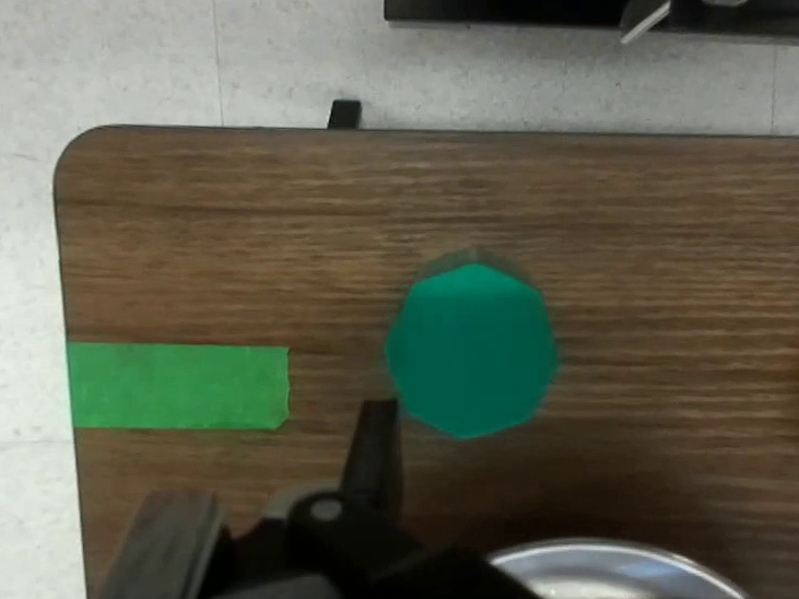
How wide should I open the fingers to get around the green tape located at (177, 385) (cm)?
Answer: 2.4 centimetres.
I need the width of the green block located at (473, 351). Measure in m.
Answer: 0.036 metres.
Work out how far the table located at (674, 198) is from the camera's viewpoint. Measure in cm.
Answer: 21.4 centimetres.
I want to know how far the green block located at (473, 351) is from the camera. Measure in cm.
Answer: 17.2 centimetres.
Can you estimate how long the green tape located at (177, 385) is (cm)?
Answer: 6.1 centimetres.
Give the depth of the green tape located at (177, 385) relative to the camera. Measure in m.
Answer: 0.224 metres.
